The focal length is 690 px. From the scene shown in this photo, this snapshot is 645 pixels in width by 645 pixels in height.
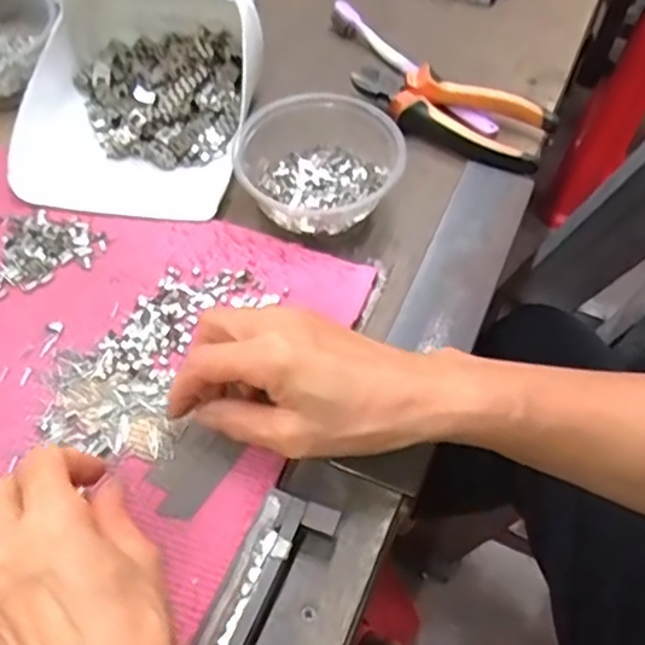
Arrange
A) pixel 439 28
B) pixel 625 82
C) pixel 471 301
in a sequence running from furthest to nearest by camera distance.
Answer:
pixel 625 82
pixel 439 28
pixel 471 301

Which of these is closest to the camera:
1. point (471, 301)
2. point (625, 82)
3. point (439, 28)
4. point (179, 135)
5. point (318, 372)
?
point (318, 372)

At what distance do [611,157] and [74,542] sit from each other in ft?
4.454

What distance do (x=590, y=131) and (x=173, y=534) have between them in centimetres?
125.9

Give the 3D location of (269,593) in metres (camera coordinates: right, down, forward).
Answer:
(-0.024, 0.125, 0.320)

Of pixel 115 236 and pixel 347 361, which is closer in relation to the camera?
pixel 347 361

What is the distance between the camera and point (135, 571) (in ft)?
0.902

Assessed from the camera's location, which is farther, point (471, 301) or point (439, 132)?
point (439, 132)

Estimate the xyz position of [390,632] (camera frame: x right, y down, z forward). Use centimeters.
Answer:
(9.5, 43.0, 96.1)

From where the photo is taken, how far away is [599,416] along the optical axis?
32.6cm

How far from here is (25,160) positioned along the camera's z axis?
0.472m

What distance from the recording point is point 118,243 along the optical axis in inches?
17.73

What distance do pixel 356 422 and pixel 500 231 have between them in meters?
0.205

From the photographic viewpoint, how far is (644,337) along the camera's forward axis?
1.906ft

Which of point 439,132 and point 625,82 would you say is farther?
point 625,82

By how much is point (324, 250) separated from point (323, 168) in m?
0.066

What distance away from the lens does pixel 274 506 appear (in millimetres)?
335

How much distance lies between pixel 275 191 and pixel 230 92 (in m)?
0.092

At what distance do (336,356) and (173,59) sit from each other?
303mm

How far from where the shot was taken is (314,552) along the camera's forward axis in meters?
0.354

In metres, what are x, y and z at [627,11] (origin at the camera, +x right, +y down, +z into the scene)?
(0.665, -0.678, 1.508)

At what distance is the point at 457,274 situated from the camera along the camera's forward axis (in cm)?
44.2

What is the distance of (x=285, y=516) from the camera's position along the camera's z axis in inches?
13.10
